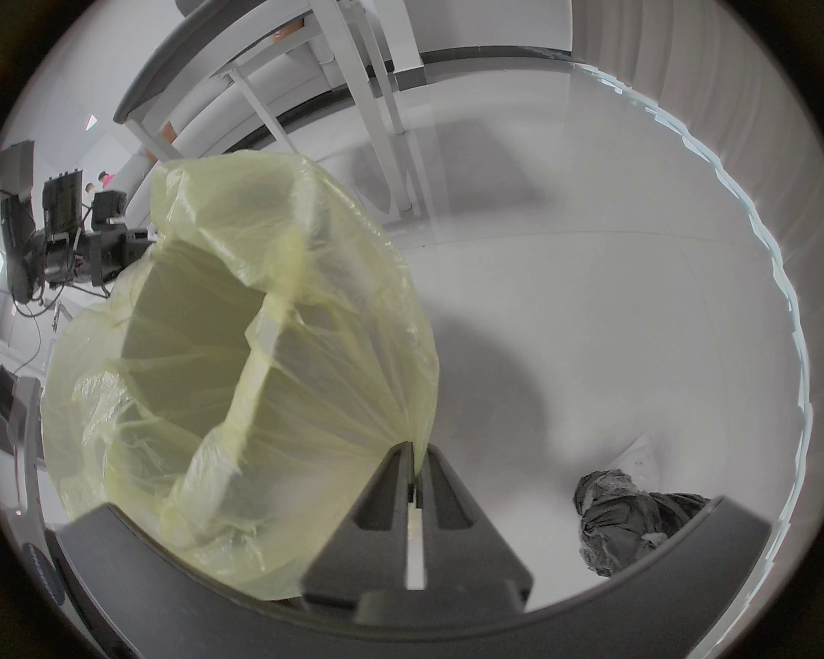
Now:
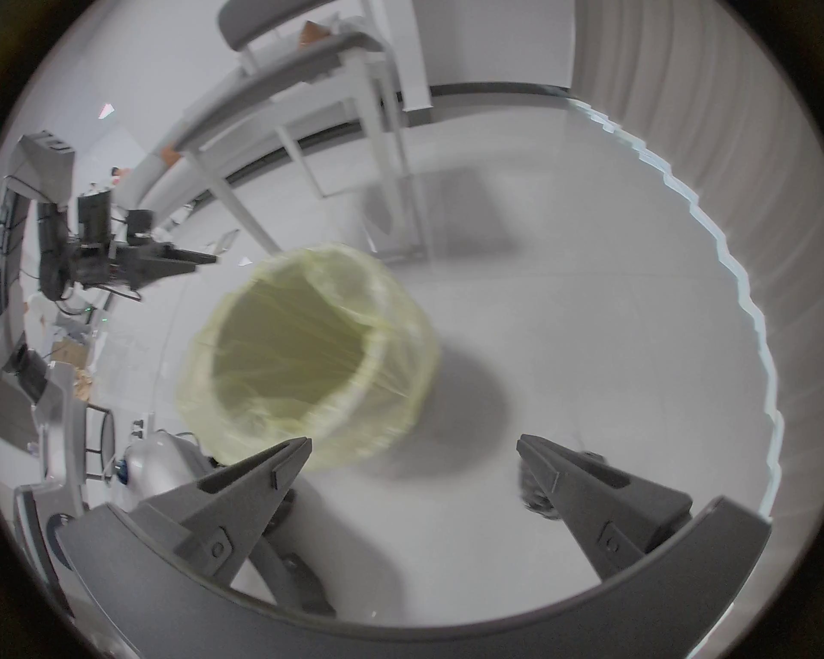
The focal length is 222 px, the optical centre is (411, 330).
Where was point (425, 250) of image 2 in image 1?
[423, 207]
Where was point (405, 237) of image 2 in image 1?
[397, 190]
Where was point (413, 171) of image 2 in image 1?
[406, 127]
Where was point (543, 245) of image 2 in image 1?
[571, 197]
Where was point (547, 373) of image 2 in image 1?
[595, 359]
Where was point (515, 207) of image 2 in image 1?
[531, 157]
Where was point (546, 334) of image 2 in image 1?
[589, 306]
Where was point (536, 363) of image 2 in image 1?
[580, 346]
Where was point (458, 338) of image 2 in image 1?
[473, 315]
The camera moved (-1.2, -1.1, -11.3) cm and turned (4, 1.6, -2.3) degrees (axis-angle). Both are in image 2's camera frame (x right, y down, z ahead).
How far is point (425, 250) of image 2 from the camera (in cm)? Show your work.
Same point in image 1: (423, 207)
Lens distortion: too large to triangulate
Depth ~ 51.3 cm
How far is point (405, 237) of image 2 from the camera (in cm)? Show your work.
Same point in image 1: (397, 190)
Lens distortion: too large to triangulate
Depth ~ 47.9 cm
